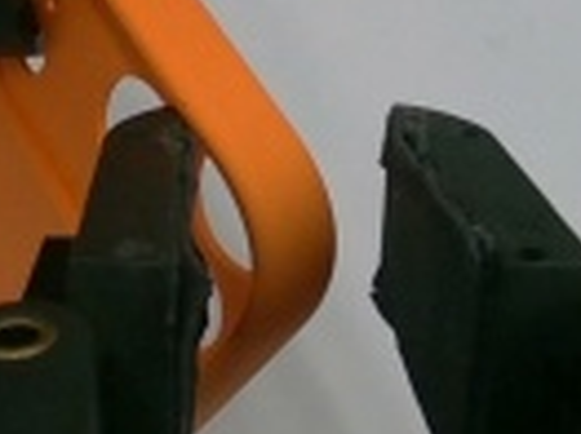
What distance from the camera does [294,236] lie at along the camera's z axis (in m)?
0.088

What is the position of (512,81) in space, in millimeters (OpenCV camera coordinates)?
(76, -48, 340)

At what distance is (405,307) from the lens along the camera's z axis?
0.305ft

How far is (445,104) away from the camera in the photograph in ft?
1.073

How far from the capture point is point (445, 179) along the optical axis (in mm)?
88

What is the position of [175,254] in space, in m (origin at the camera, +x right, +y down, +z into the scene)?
(-0.009, 0.003, 0.073)

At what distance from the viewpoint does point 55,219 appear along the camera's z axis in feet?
0.417

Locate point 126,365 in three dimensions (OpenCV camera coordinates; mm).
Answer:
(-12, 11, 71)

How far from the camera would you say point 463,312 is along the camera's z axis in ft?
0.266

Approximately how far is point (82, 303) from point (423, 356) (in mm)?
33

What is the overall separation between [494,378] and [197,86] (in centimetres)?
3.6

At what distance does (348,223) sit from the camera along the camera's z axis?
29.6 cm

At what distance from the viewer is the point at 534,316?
7.8 cm

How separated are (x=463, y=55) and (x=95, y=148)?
246 millimetres

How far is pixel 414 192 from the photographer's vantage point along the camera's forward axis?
90 millimetres
